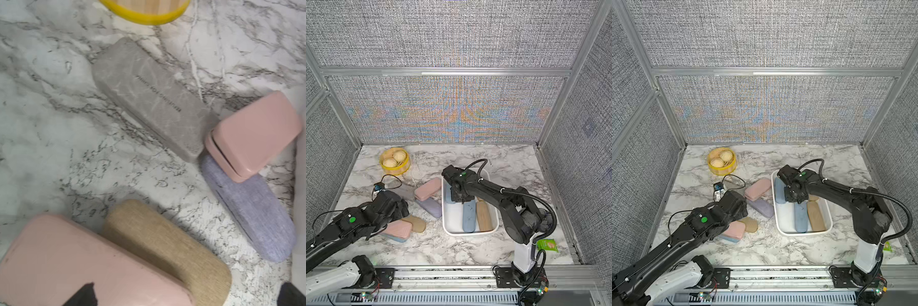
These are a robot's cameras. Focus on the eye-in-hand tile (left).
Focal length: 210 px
- Euclidean distance to the loose tan case at [169, 253] from fingertips (cm): 12.8
- the lavender case at [250, 211] distance from lens (cm): 25.0
- sideways alignment to the lavender case at [250, 211] (cm): right: 8.1
- jaw alignment to the marbled grey case at [153, 98] (cm): left: 3.5; up: 5.2
